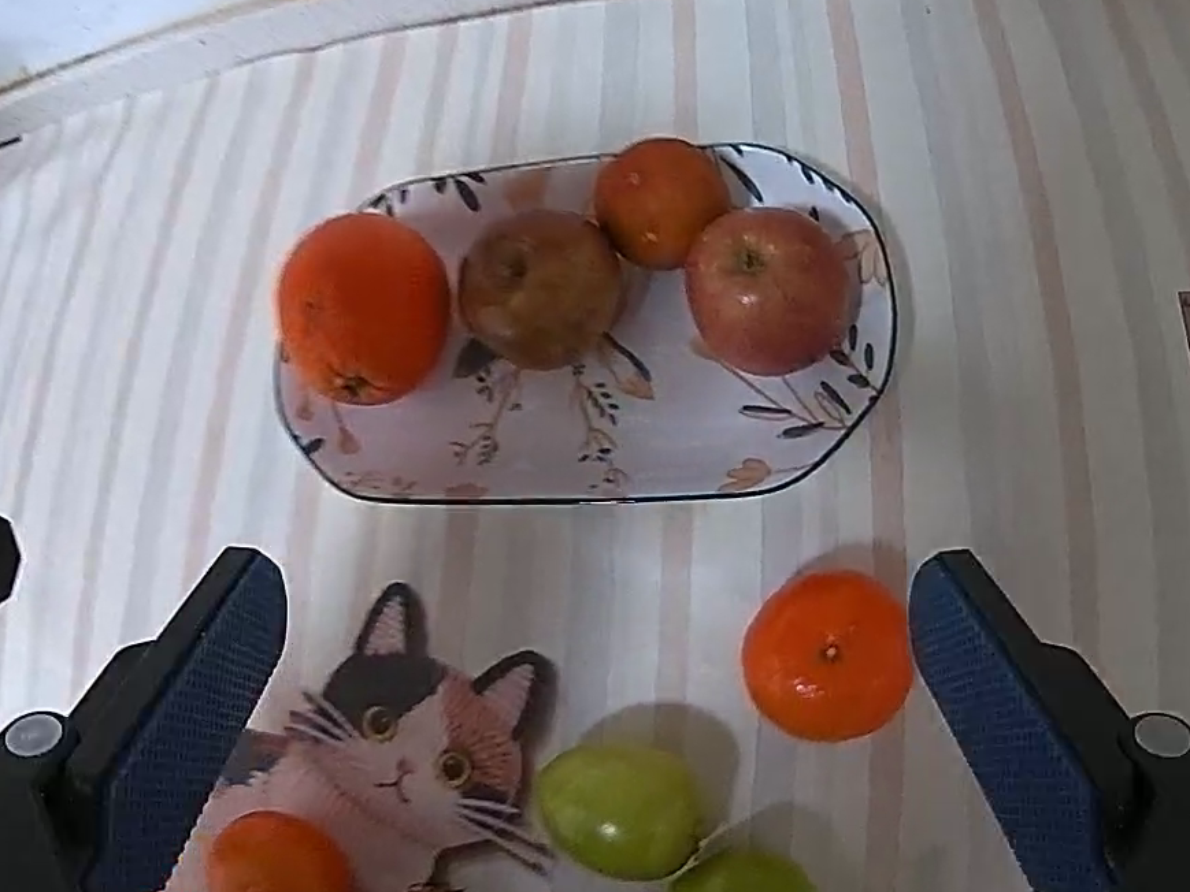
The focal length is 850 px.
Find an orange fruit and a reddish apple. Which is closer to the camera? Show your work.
Orange fruit: at (360, 301), depth ≈ 32.2 cm
Reddish apple: at (763, 277), depth ≈ 29.3 cm
Depths: 29.3 < 32.2
Closer to the camera: reddish apple
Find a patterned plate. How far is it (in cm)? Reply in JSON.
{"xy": [641, 424], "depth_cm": 34.7}
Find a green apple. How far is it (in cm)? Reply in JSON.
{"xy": [618, 807], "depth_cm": 25.7}
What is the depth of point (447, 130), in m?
0.446
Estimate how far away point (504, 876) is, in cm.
29.1
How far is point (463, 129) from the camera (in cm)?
44.3
